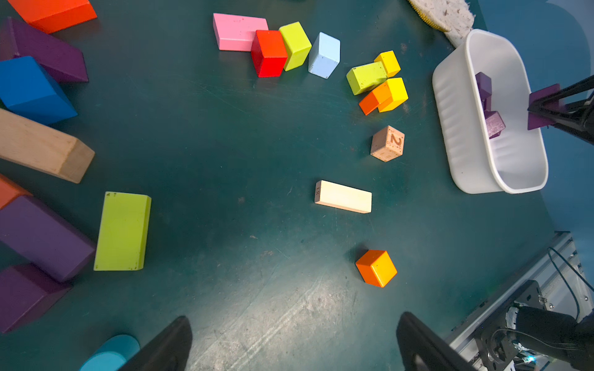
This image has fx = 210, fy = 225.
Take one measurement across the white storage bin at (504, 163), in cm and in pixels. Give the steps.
True size: about 22.4 cm
Opposite edges: (470, 32), (504, 190)
Size in pixels = sqrt((504 - 470)^2 + (190 - 32)^2) = 162 px
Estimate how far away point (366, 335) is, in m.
0.256
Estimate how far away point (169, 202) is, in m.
0.197
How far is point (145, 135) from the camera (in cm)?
19.7
